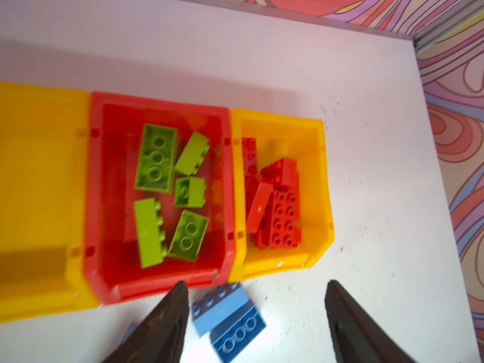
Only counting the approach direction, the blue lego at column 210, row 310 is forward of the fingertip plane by 8 centimetres.
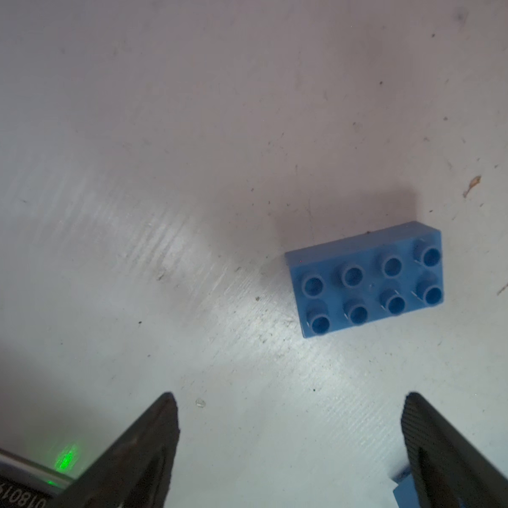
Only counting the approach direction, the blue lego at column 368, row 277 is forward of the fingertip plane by 4 centimetres.
